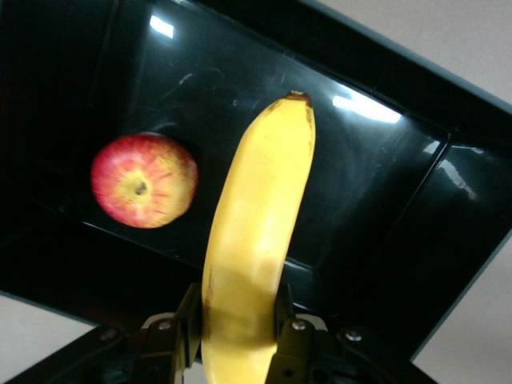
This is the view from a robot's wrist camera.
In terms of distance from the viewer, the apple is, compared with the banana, farther.
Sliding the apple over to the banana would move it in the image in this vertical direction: down.
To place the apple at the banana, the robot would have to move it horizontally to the right in the image.
